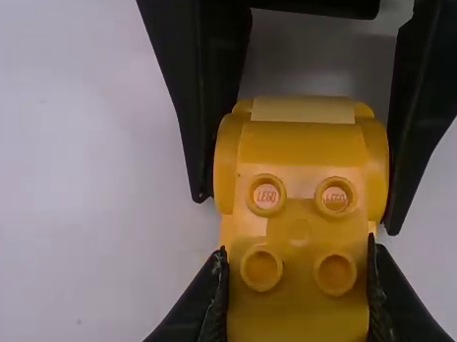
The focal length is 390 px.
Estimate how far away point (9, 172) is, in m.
0.154
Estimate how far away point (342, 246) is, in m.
0.089
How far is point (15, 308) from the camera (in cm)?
13.9
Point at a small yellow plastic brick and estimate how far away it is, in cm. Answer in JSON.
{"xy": [303, 161], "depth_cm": 9.6}
